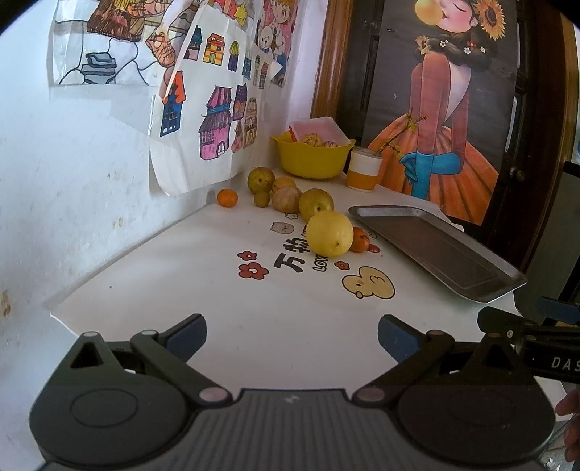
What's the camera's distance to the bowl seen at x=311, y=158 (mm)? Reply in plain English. Around 603mm.
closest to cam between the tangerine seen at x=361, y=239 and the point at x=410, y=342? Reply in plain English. The point at x=410, y=342 is nearer.
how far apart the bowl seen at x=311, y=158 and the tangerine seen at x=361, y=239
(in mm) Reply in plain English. Best guess: 341mm.
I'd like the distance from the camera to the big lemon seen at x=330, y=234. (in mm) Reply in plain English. 294mm, roughly.
